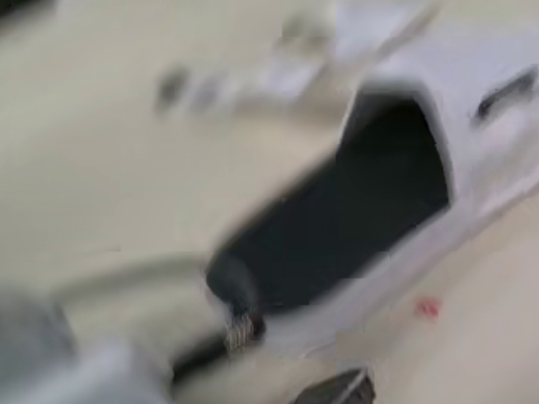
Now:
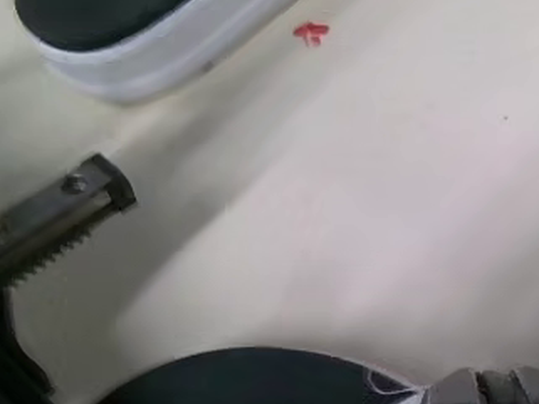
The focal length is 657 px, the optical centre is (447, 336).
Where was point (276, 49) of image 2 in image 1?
[402, 323]
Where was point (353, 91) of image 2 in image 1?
[465, 355]
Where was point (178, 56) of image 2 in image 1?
[329, 325]
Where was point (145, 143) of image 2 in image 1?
hidden
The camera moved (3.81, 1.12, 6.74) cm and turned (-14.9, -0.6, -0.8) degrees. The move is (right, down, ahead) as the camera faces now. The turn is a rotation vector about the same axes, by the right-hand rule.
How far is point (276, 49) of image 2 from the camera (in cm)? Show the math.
Match in image 1: (402, 323)
Lens distortion: small
Without the rotation = (402, 323) rotated by (14.9, 0.6, 0.8) degrees = (409, 147)
Disparity in x = 409 − 276 = 133 px
Pixels from centre = 409 − 447 = -38 px
Depth = (focal length × move right − pixels from centre × move ahead) / disparity = (657 × 3.81 − (-38) × 6.74) / 133 = (2503.17 − (-256.12)) / 133 = 2759.29 / 133 = 20.7 cm
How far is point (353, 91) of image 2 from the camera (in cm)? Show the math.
Match in image 1: (465, 355)
Lens distortion: small
Without the rotation = (465, 355) rotated by (14.9, 0.6, 0.8) degrees = (473, 182)
Disparity in x = 473 − 353 = 120 px
Pixels from centre = 473 − 447 = 26 px
Depth = (focal length × move right − pixels from centre × move ahead) / disparity = (657 × 3.81 − 26 × 6.74) / 120 = (2503.17 − 175.24) / 120 = 2327.93 / 120 = 19.4 cm
